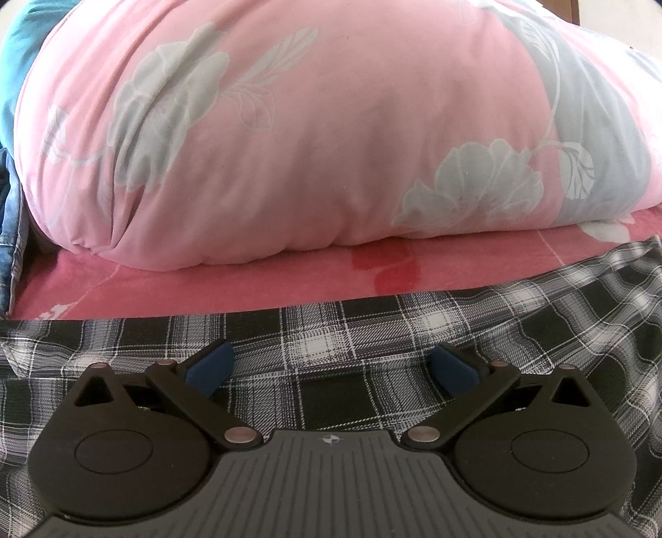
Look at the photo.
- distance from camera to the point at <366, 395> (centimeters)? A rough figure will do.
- 13 cm
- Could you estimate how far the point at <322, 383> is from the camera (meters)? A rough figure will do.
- 0.13 m
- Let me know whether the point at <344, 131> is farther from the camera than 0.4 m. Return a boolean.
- False
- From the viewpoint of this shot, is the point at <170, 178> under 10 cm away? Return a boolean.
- False
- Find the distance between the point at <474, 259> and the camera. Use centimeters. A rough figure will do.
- 22 cm
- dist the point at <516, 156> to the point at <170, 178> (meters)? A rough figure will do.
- 0.22 m
